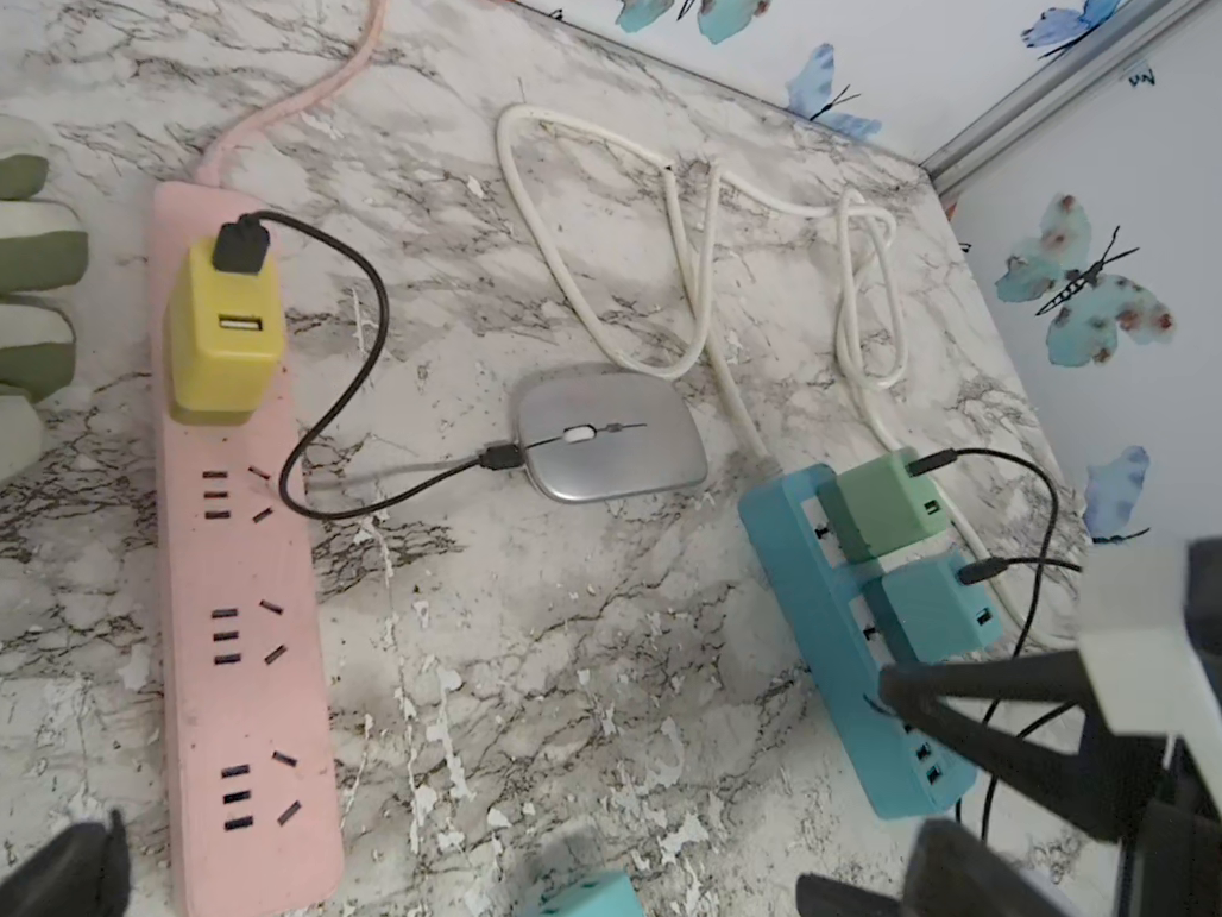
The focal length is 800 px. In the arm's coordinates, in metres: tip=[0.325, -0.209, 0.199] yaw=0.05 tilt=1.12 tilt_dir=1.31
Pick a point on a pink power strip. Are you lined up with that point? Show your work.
Pink power strip: at (247, 695)
Going straight down, the gripper lands at: (189, 899)
Offset right in the image ~ 0.007 m
Offset up in the image ~ 0.049 m
Image right, in the arm's axes = (cos(yaw), sin(yaw)) = (cos(0.05), sin(0.05)) = (0.999, 0.050)
Image up, in the arm's axes = (-sin(yaw), cos(yaw)) = (-0.050, 0.999)
Move = offset right * image right + offset up * image up = 0.007 * (0.999, 0.050) + 0.049 * (-0.050, 0.999) = (0.005, 0.049) m
Target = tip + move = (0.325, -0.209) + (0.005, 0.049) = (0.330, -0.160) m
Distance to move = sqrt(0.005**2 + 0.049**2) = 0.049 m
Lined up (within 0.02 m)? 0.049 >= 0.02, so no
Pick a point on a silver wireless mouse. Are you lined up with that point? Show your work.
Silver wireless mouse: at (604, 427)
Going straight down, the gripper lands at: (189, 899)
Offset right in the image ~ 0.150 m
Offset up in the image ~ 0.176 m
Image right, in the arm's axes = (cos(yaw), sin(yaw)) = (cos(0.05), sin(0.05)) = (0.999, 0.050)
Image up, in the arm's axes = (-sin(yaw), cos(yaw)) = (-0.050, 0.999)
Move = offset right * image right + offset up * image up = 0.150 * (0.999, 0.050) + 0.176 * (-0.050, 0.999) = (0.141, 0.183) m
Target = tip + move = (0.325, -0.209) + (0.141, 0.183) = (0.466, -0.026) m
Distance to move = sqrt(0.141**2 + 0.183**2) = 0.231 m
Lined up (within 0.02 m)? 0.231 >= 0.02, so no
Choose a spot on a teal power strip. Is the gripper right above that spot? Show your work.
Teal power strip: at (913, 774)
Going straight down, the gripper lands at: (189, 899)
Offset right in the image ~ 0.312 m
Offset up in the image ~ 0.049 m
Image right, in the arm's axes = (cos(yaw), sin(yaw)) = (cos(0.05), sin(0.05)) = (0.999, 0.050)
Image up, in the arm's axes = (-sin(yaw), cos(yaw)) = (-0.050, 0.999)
Move = offset right * image right + offset up * image up = 0.312 * (0.999, 0.050) + 0.049 * (-0.050, 0.999) = (0.309, 0.065) m
Target = tip + move = (0.325, -0.209) + (0.309, 0.065) = (0.634, -0.144) m
Distance to move = sqrt(0.309**2 + 0.065**2) = 0.316 m
Lined up (within 0.02 m)? 0.316 >= 0.02, so no
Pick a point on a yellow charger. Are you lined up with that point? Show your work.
Yellow charger: at (224, 313)
Going straight down, the gripper lands at: (189, 899)
Offset right in the image ~ -0.028 m (measured parallel to the ground, though from here the point appears right of the landing spot)
Offset up in the image ~ 0.136 m
Image right, in the arm's axes = (cos(yaw), sin(yaw)) = (cos(0.05), sin(0.05)) = (0.999, 0.050)
Image up, in the arm's axes = (-sin(yaw), cos(yaw)) = (-0.050, 0.999)
Move = offset right * image right + offset up * image up = -0.028 * (0.999, 0.050) + 0.136 * (-0.050, 0.999) = (-0.035, 0.134) m
Target = tip + move = (0.325, -0.209) + (-0.035, 0.134) = (0.290, -0.075) m
Distance to move = sqrt((-0.035)**2 + 0.134**2) = 0.138 m
Lined up (within 0.02 m)? 0.138 >= 0.02, so no
